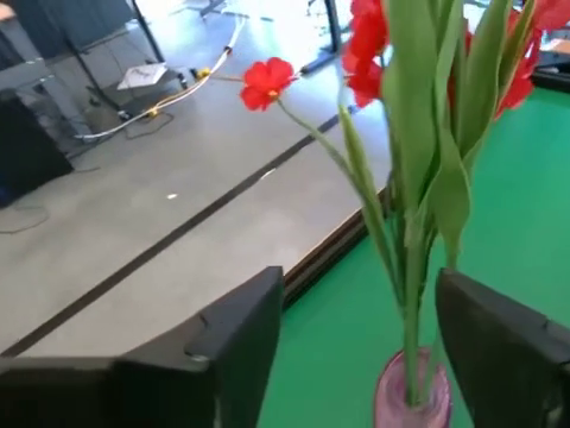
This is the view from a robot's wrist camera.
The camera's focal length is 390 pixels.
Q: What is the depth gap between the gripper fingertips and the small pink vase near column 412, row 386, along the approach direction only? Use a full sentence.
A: The axial distance from the jaws to the small pink vase near column 412, row 386 is 6.8 centimeters.
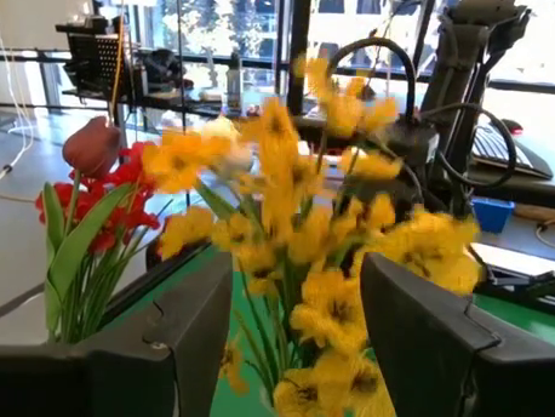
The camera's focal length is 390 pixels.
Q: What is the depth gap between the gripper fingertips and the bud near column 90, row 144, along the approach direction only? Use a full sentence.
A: The axial distance from the jaws to the bud near column 90, row 144 is 18.3 centimeters.
